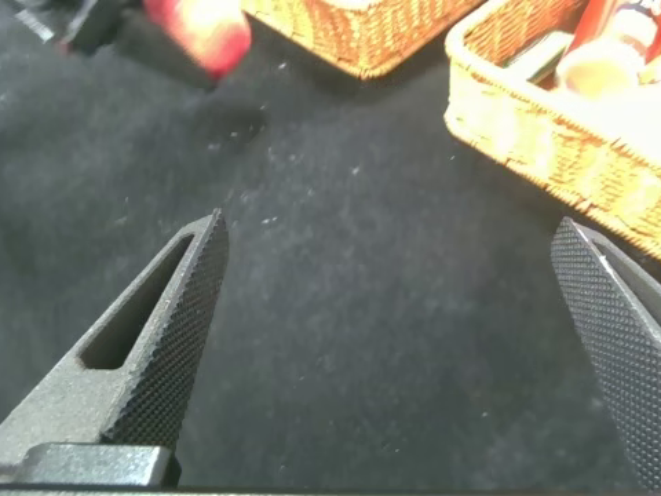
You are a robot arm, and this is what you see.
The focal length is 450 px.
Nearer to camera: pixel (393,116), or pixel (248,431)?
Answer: pixel (248,431)
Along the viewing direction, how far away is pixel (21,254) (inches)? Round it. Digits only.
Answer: 14
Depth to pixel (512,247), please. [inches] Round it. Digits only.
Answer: 11
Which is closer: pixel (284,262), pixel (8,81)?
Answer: pixel (284,262)
